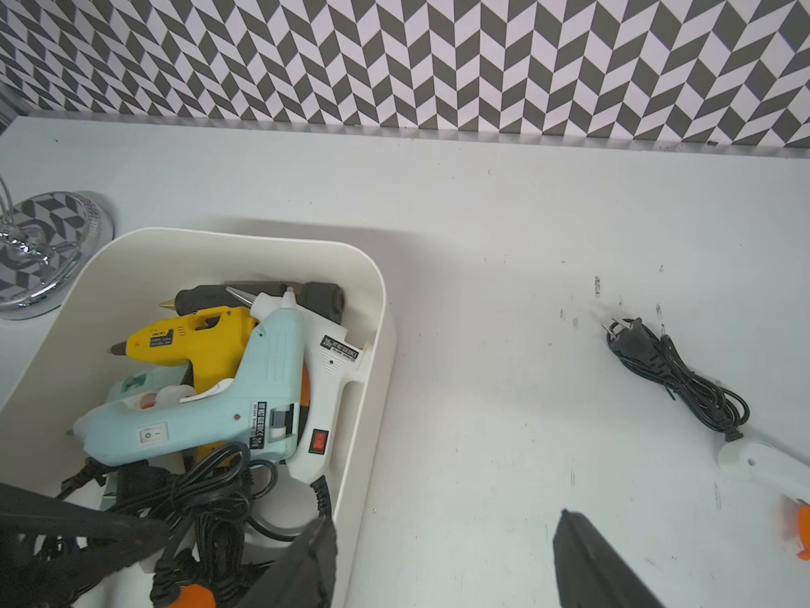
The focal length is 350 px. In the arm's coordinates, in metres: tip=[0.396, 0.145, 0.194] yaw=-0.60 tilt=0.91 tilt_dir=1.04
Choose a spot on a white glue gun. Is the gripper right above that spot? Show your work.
White glue gun: pixel (743, 456)
Going straight down, the gripper lands at: (431, 508)
Error right in the image ≈ 0.217 m
Error up in the image ≈ 0.032 m
Image right, in the arm's axes = (cos(yaw), sin(yaw)) = (cos(-0.60), sin(-0.60)) = (0.825, -0.565)
Image up, in the arm's axes = (-sin(yaw), cos(yaw)) = (0.565, 0.825)
Move = error right * image right + error up * image up = 0.217 * (0.825, -0.565) + 0.032 * (0.565, 0.825) = (0.197, -0.096) m
Goal = tip + move = (0.396, 0.145) + (0.197, -0.096) = (0.593, 0.049) m
Distance to move = sqrt(0.197^2 + (-0.096)^2) = 0.219 m
Lined up (within 0.02 m)? 0.219 >= 0.02, so no
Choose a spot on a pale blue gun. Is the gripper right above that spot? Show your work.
Pale blue gun: pixel (248, 411)
Going straight down, the gripper lands at: (431, 508)
Error right in the image ≈ -0.122 m
Error up in the image ≈ 0.055 m
Image right, in the arm's axes = (cos(yaw), sin(yaw)) = (cos(-0.60), sin(-0.60)) = (0.825, -0.565)
Image up, in the arm's axes = (-sin(yaw), cos(yaw)) = (0.565, 0.825)
Move = error right * image right + error up * image up = -0.122 * (0.825, -0.565) + 0.055 * (0.565, 0.825) = (-0.070, 0.114) m
Goal = tip + move = (0.396, 0.145) + (-0.070, 0.114) = (0.326, 0.259) m
Distance to move = sqrt((-0.070)^2 + 0.114^2) = 0.134 m
Lined up (within 0.02 m)? 0.134 >= 0.02, so no
